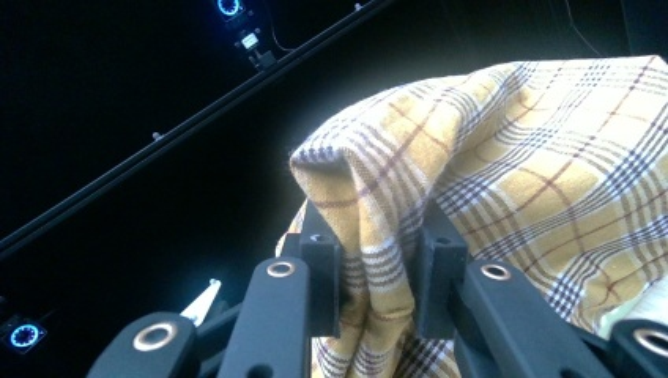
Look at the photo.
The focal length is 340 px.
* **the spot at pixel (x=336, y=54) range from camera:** 102.8cm
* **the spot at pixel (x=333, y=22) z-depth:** 99.8cm
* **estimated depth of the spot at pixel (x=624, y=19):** 122.1cm
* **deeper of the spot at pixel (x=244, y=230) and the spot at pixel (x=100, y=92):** the spot at pixel (x=244, y=230)
